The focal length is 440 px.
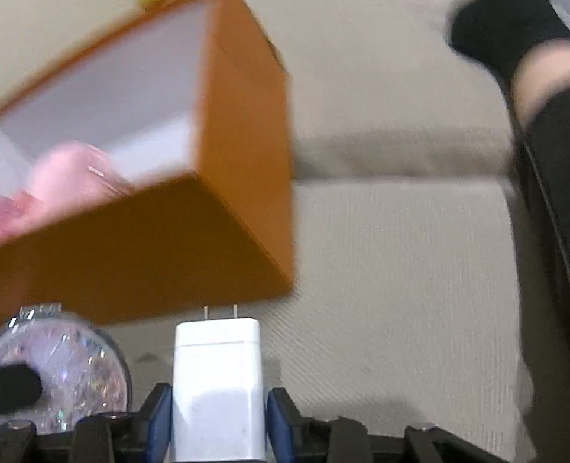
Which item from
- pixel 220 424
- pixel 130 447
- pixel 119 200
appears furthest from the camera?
pixel 119 200

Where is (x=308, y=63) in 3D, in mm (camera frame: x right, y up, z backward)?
(25, 156, -392)

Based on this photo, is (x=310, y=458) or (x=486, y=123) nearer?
(x=310, y=458)

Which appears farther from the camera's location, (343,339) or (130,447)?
(343,339)

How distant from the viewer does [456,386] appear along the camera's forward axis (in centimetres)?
20.0

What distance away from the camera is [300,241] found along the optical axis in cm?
28.3

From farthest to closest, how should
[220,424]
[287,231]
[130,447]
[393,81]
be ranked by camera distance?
[393,81], [287,231], [220,424], [130,447]

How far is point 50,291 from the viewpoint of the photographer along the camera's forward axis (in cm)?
25.1

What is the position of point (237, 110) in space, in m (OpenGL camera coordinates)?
(-0.025, 0.068, -0.243)

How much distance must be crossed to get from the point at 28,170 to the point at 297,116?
0.266 meters

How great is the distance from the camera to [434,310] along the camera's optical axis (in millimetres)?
228

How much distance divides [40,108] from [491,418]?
39.8 cm

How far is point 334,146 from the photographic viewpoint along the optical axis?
329 mm

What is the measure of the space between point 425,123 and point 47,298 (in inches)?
11.33

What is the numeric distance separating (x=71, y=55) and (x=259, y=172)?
200 mm

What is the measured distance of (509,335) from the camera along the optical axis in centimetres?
20.6

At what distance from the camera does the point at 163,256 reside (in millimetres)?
225

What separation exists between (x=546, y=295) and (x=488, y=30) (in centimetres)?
20.8

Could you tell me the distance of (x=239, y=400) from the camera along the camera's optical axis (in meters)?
0.122

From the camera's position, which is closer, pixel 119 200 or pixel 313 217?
pixel 119 200

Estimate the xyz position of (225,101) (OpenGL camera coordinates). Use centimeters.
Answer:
(-3.0, 7.1, -23.1)

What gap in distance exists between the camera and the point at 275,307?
0.259 meters

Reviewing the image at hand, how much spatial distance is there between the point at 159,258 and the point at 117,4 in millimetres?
632
